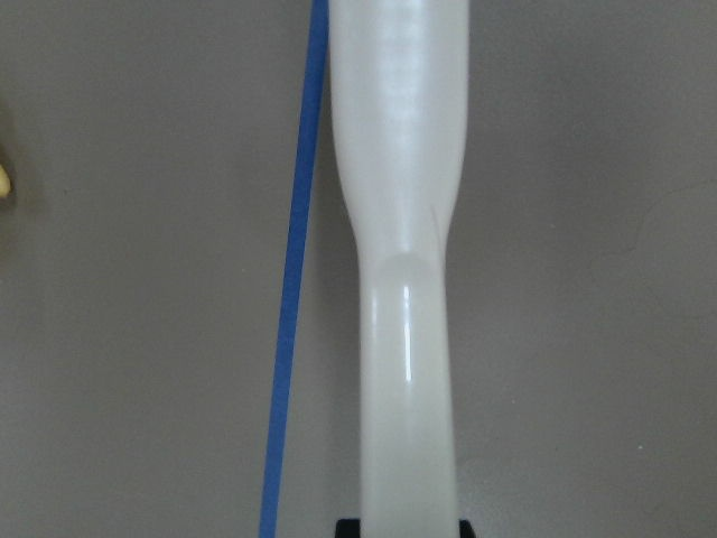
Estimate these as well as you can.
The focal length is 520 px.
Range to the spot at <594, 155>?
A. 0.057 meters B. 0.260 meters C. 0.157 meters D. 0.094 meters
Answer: B
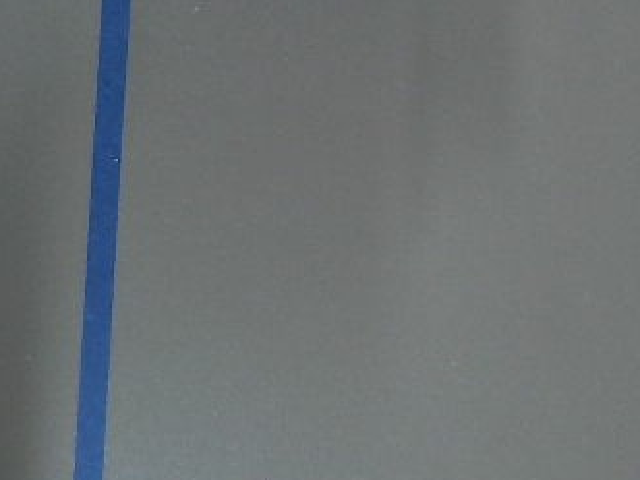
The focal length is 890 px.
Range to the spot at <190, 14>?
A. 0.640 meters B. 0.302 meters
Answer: B
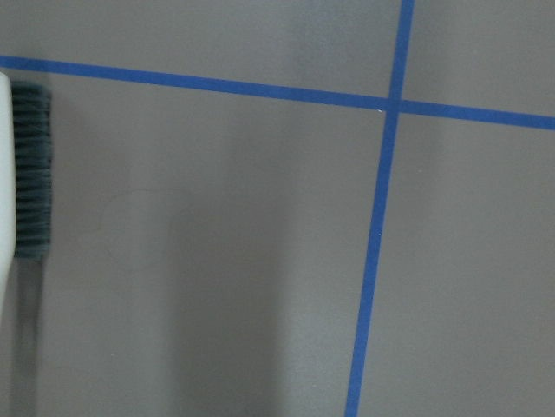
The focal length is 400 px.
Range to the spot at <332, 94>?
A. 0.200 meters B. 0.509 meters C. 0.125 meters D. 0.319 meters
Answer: D
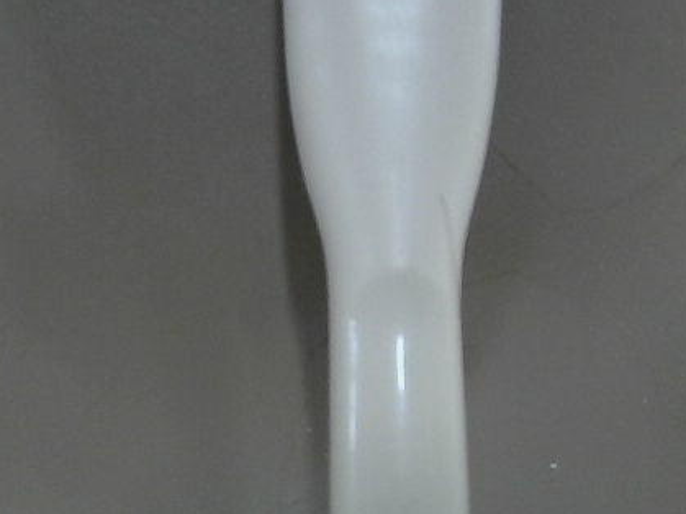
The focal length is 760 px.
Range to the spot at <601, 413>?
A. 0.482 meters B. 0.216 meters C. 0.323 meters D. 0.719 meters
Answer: B
